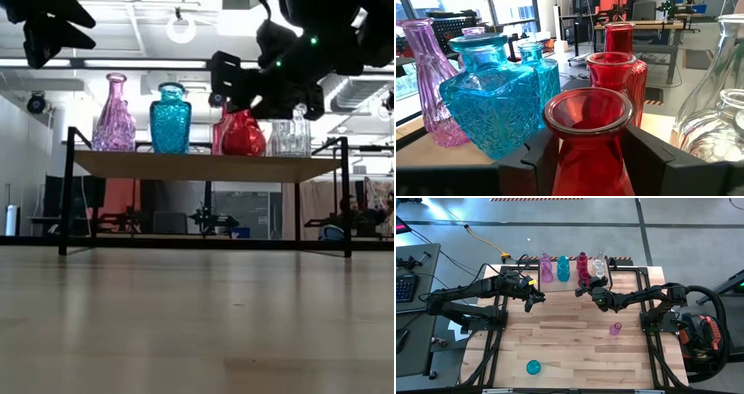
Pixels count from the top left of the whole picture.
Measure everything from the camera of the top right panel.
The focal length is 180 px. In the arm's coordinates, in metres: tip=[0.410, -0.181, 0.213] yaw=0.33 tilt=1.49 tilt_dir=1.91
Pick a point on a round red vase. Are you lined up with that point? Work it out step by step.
Round red vase: at (589, 114)
Spot straight below the gripper: (590, 128)
Offset right in the image ≈ 0.000 m
Offset up in the image ≈ -0.002 m
Image right, in the arm's axes = (cos(yaw), sin(yaw)) = (cos(0.33), sin(0.33)) = (0.946, 0.324)
Image up, in the arm's axes = (-sin(yaw), cos(yaw)) = (-0.324, 0.946)
Move = offset right · image right + offset up · image up = 0.000 · (0.946, 0.324) + (-0.002) · (-0.324, 0.946) = (0.001, -0.002) m
Goal = tip + move = (0.410, -0.181) + (0.001, -0.002) = (0.411, -0.183) m
Distance to move = √(0.001² + (-0.002)²) = 0.002 m
Lined up (within 0.02 m)? 0.002 < 0.02, so yes
